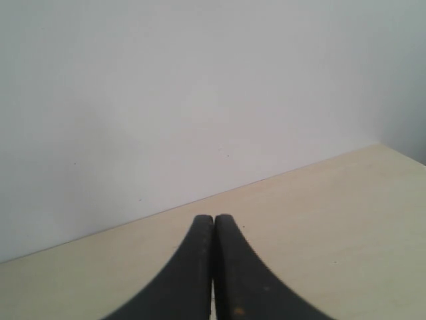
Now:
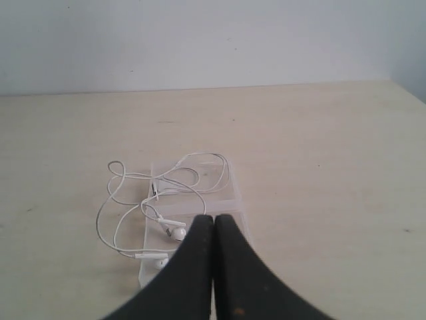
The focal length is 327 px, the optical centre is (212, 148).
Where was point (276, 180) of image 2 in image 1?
[306, 294]
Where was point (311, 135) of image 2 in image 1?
[327, 231]
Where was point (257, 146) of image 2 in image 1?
[279, 257]
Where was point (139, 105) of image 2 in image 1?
[160, 237]
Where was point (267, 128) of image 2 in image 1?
[284, 233]
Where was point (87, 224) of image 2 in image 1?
out of view
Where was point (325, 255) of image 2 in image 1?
out of view
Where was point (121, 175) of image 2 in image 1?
out of view
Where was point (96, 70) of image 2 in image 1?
[116, 214]
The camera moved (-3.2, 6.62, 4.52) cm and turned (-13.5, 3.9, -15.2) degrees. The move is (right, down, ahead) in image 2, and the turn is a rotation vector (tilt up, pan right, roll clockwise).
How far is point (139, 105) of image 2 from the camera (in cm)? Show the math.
In image 1: (160, 237)
Lens distortion: small
Corrected for the turn = (160, 237) rotated by (13.5, -3.9, 15.2) degrees = (128, 140)
Shift in y = 140 − 105 = 35 px
Pixels from centre = 140 − 148 = -8 px
Depth = (focal length × move down − pixels from centre × move ahead) / shift = (327 × 6.62 − (-8) × 4.52) / 35 = (2164.74 − (-36.16)) / 35 = 2200.9 / 35 = 62.9 cm
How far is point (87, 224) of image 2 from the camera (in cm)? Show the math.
In image 1: out of view, so can't triangulate
Estimated depth ≈ 37.9 cm
